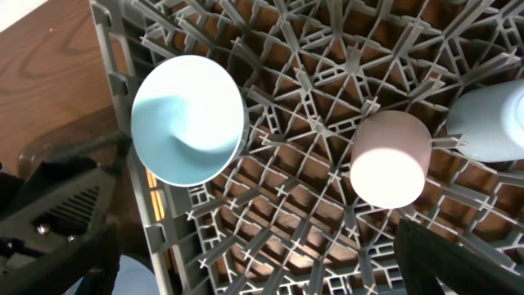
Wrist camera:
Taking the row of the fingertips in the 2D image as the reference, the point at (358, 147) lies above it.
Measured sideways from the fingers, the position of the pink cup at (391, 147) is 105 mm to the right.
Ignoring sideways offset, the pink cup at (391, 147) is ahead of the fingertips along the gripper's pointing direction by 120 mm.
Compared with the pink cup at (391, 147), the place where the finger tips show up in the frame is lower.
